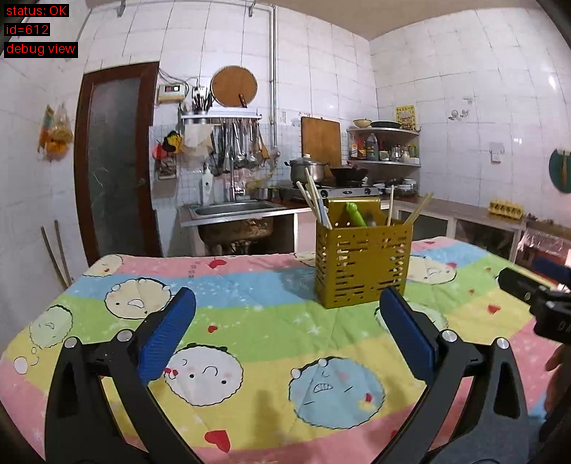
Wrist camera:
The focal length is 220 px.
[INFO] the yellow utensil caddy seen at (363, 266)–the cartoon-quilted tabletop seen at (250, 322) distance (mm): 187
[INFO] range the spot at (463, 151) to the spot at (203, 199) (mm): 2204
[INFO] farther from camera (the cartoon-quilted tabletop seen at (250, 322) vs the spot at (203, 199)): spot at (203, 199)
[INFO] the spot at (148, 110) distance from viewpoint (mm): 1188
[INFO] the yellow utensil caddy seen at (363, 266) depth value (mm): 327
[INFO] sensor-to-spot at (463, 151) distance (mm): 1421
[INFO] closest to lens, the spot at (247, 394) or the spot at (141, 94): spot at (247, 394)
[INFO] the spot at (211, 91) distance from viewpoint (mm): 1345
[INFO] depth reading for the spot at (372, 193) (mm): 1608
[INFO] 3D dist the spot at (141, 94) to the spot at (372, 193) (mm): 1888
